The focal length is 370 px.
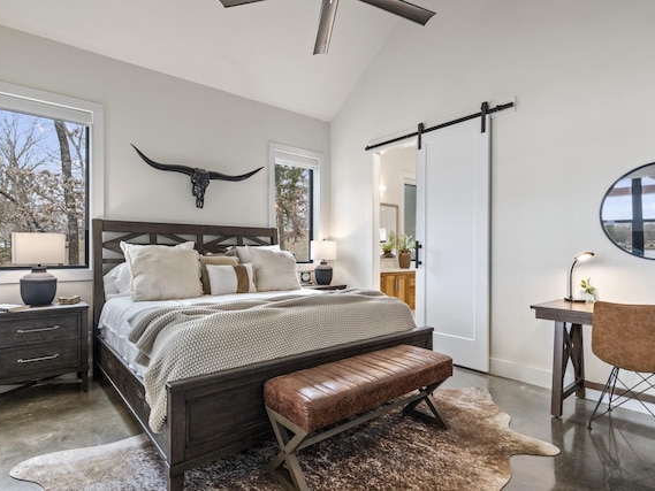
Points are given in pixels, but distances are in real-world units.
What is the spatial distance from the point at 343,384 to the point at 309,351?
16.4 inches

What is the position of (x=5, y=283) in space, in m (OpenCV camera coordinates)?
(-2.75, 0.32, 3.06)

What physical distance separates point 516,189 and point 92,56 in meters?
4.27

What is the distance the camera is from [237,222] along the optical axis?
15.0ft

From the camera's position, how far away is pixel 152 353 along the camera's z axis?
6.58 ft

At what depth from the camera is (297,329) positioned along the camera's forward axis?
7.49ft

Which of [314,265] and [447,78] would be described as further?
[314,265]

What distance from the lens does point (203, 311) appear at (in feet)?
7.31

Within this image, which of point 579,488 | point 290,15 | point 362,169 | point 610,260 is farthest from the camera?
point 362,169

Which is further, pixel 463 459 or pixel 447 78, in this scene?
pixel 447 78

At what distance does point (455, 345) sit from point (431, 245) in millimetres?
1096

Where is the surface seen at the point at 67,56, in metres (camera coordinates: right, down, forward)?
(-2.45, -1.77, 3.40)

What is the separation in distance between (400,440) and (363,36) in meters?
4.38

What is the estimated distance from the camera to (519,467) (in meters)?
2.08

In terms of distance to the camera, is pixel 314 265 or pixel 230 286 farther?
pixel 314 265

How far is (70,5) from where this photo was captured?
10.3 feet

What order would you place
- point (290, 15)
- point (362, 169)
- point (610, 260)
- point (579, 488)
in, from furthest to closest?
point (362, 169) > point (290, 15) > point (610, 260) > point (579, 488)

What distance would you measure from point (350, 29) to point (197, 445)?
4480mm

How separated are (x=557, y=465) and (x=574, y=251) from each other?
1772 mm

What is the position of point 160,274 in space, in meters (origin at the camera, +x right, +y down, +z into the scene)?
(-1.41, 0.24, 3.09)

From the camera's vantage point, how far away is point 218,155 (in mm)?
4423

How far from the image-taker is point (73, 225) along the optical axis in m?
3.48

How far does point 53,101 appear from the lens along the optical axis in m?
3.31
